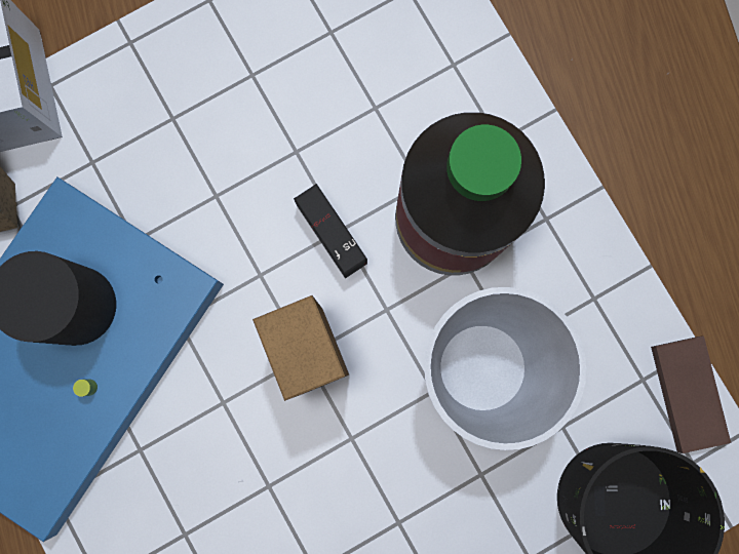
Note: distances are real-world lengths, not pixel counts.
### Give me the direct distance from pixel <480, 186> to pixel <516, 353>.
153 millimetres

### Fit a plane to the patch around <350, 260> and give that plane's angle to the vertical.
89 deg

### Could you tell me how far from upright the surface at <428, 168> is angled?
37 deg

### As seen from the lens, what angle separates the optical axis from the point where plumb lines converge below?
6 deg

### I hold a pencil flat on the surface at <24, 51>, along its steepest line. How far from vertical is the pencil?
0 deg

